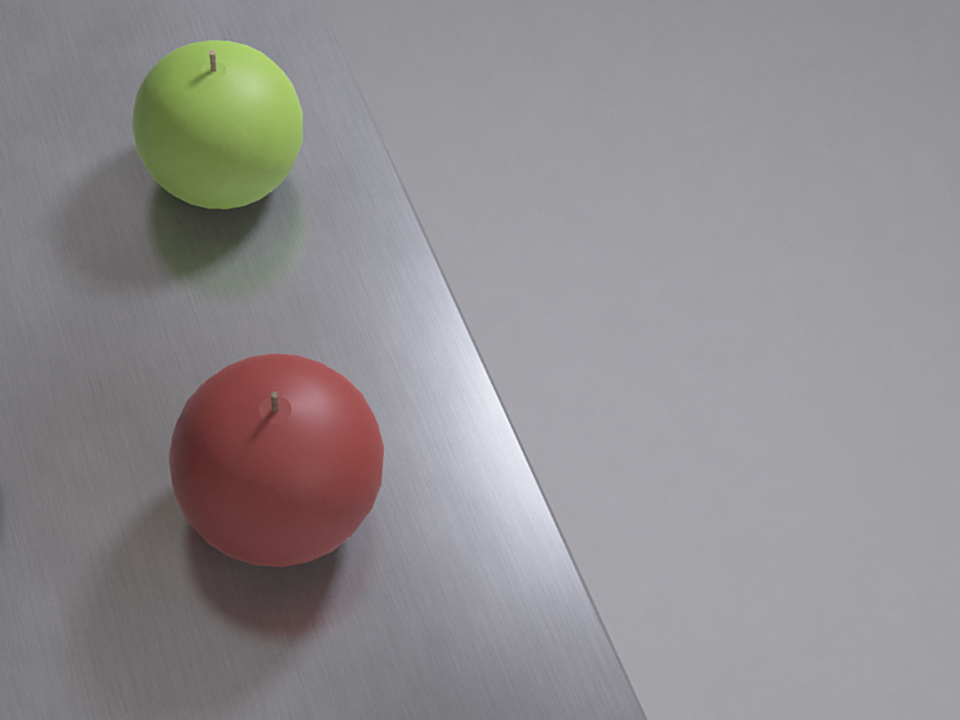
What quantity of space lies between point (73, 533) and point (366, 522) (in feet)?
0.368

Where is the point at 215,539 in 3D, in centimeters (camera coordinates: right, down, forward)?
(-9.5, 6.4, 50.2)

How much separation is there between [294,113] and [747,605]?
0.967 meters

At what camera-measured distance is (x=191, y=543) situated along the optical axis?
21.27 inches

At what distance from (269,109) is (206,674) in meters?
0.232

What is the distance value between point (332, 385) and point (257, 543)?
0.062m

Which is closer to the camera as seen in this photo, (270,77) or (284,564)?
(284,564)

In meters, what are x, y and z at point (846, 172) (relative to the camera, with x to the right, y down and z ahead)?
(0.460, -0.235, 1.760)

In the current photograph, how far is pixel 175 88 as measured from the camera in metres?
0.579

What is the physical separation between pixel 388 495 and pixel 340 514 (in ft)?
0.204

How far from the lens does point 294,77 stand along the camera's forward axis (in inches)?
26.58

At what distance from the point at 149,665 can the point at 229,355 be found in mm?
137

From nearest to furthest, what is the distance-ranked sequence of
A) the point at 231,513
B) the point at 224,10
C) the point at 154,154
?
the point at 231,513 → the point at 154,154 → the point at 224,10

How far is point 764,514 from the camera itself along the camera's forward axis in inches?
58.50

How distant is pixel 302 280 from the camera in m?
0.612

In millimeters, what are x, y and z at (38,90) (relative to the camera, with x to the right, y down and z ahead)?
(-206, -126, 655)

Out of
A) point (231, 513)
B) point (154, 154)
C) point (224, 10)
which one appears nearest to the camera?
point (231, 513)

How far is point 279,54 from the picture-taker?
68.2cm

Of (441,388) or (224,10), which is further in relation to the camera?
(224,10)

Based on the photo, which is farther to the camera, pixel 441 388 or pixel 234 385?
pixel 441 388

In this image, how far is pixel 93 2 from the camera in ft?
2.260

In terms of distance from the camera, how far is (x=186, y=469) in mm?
495

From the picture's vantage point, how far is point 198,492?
49.3cm
